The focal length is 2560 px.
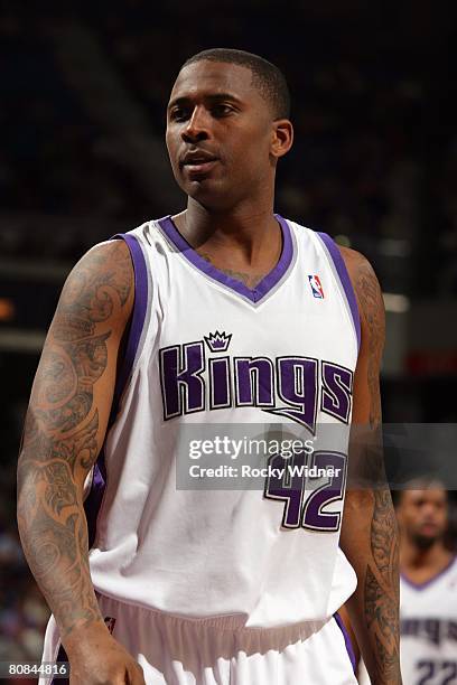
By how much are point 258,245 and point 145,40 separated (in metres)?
25.7

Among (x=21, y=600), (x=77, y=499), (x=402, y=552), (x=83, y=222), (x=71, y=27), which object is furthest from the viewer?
(x=71, y=27)

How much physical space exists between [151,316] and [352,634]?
1516 mm

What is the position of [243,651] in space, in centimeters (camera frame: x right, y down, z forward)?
(3, 66, 545)

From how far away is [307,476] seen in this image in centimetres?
562

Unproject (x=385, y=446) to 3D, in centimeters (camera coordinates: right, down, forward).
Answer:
(43, 28, 702)

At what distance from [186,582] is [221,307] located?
626 millimetres

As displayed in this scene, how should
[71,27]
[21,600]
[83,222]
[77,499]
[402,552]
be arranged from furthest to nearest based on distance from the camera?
[71,27] → [83,222] → [21,600] → [402,552] → [77,499]

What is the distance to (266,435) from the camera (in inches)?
217

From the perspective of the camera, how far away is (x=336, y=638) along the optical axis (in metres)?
5.77

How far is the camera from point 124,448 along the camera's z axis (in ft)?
18.0

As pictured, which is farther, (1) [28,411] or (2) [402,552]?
(2) [402,552]

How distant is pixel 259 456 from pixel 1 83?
2422cm

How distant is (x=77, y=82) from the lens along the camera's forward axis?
29937 millimetres

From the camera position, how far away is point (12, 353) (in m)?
24.8

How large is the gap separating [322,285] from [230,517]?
765 mm

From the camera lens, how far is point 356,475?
238 inches

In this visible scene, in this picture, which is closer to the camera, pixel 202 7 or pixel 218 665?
pixel 218 665

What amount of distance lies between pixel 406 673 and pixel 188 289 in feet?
23.4

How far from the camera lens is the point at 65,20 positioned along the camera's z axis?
104ft

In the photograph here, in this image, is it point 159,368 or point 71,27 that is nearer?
point 159,368

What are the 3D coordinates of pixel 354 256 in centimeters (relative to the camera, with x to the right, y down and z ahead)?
(31, -21, 622)

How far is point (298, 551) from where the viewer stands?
218 inches
